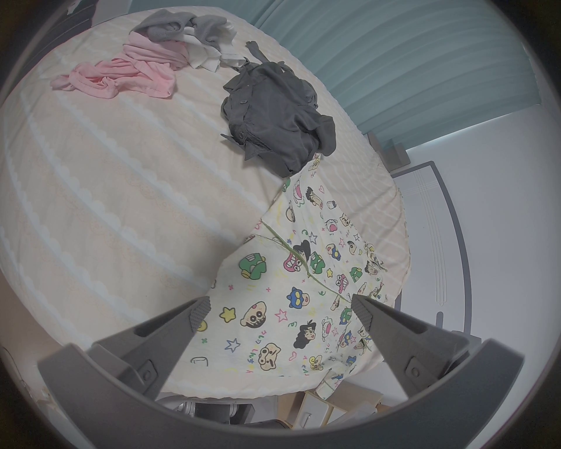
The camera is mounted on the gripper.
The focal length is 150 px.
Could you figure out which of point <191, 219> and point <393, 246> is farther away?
point <393, 246>
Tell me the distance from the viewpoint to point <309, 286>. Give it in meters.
0.294 meters
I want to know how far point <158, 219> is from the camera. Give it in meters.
0.160 meters
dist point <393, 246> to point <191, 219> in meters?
0.732 meters
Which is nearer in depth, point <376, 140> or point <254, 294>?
point <254, 294>
